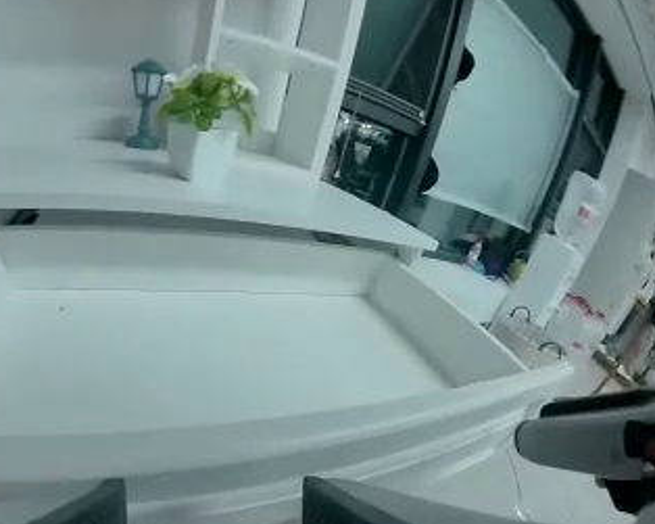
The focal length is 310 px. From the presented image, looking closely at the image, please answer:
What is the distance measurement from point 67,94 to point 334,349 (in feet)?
2.772

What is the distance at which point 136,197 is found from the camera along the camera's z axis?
25.8 cm

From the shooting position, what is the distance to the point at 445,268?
219.1 cm

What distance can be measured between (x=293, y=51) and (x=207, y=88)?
1.195 feet

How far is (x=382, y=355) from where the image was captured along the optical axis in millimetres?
402

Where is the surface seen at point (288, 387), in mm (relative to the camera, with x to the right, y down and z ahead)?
(-32, 119, 287)

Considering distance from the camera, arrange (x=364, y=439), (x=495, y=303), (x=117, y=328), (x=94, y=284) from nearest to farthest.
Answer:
1. (x=364, y=439)
2. (x=117, y=328)
3. (x=94, y=284)
4. (x=495, y=303)

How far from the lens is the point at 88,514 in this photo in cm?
4.5

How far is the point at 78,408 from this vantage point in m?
0.167

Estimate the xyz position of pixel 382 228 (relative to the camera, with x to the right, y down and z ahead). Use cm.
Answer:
(7.4, -4.5, 44.7)

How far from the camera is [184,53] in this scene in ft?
2.333

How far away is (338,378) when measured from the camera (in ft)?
1.076

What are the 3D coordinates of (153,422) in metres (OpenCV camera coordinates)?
(-0.124, 0.119, 0.188)

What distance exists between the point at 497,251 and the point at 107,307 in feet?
8.943

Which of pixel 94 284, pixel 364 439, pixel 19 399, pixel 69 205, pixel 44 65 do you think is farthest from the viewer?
pixel 44 65

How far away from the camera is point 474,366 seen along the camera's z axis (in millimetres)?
384

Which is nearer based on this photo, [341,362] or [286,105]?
[341,362]

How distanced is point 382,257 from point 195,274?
0.962ft

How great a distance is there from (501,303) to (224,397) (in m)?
2.531

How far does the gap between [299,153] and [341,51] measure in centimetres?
24.6

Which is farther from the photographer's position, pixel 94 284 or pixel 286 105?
pixel 286 105

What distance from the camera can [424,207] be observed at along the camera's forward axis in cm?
210.4

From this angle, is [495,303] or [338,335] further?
[495,303]
